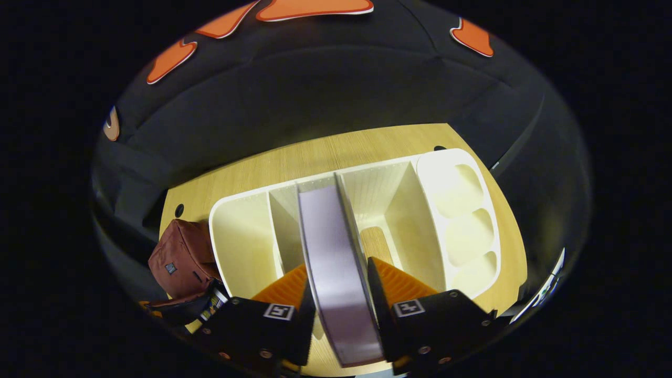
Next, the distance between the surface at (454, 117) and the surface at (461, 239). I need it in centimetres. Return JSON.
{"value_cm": 51.6}
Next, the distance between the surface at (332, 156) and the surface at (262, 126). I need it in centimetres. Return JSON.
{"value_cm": 19.5}
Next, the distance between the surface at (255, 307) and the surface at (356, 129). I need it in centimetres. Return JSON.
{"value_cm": 47.2}
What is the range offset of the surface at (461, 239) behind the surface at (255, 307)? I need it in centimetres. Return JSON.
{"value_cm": 9.5}
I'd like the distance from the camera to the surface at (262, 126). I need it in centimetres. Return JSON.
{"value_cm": 33.7}
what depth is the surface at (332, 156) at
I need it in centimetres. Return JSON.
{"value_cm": 41.9}
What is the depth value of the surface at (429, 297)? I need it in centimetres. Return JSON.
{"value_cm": 6.5}
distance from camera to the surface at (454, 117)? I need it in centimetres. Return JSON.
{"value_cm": 42.0}
